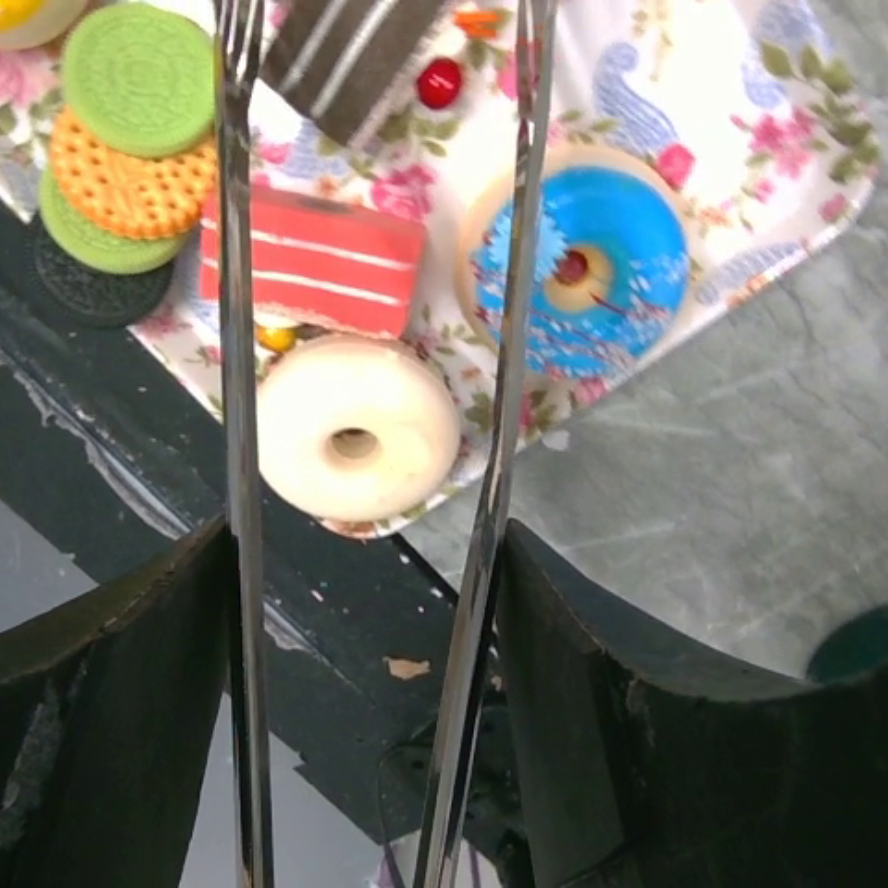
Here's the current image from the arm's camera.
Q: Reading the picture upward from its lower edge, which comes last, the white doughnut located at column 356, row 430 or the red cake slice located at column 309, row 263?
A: The red cake slice.
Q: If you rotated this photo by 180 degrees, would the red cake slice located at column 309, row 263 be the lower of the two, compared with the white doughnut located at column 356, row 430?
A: Yes.
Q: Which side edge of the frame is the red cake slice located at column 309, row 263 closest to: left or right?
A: Left.
